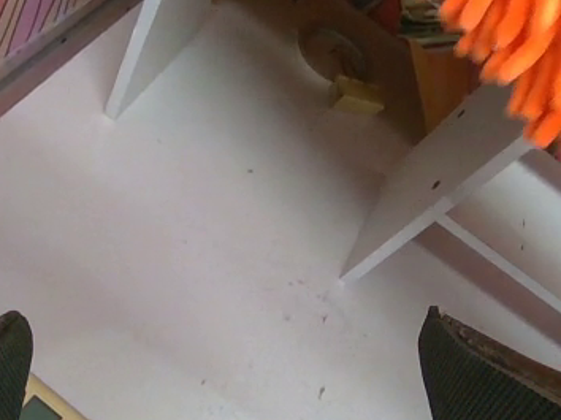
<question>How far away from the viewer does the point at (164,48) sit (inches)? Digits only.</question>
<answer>20.4</answer>
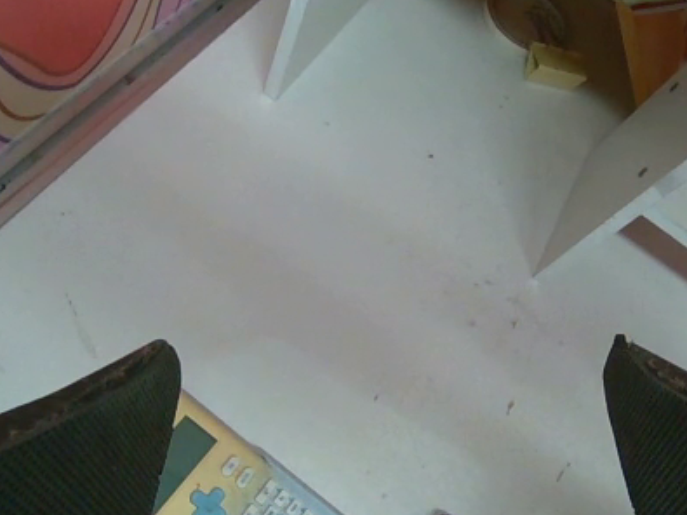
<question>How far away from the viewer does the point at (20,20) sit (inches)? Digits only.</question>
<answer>16.7</answer>
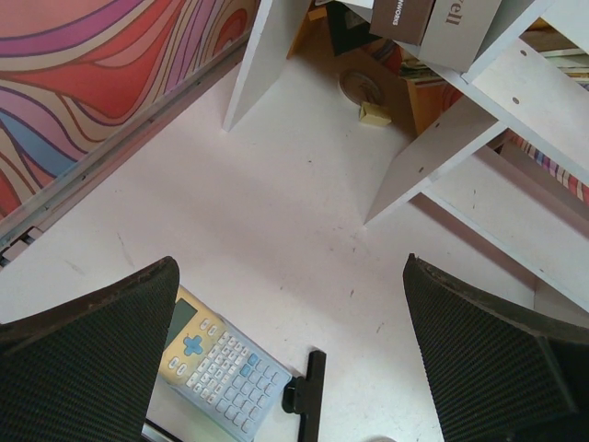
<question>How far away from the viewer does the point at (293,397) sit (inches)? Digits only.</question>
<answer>14.8</answer>
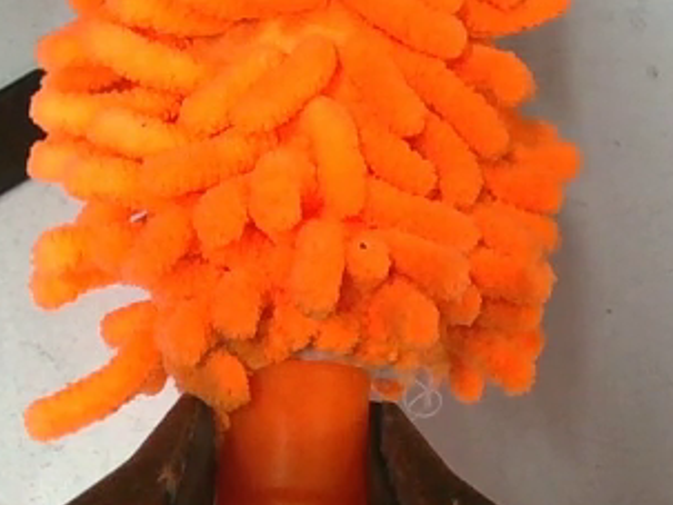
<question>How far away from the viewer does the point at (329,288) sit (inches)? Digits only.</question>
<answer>4.7</answer>
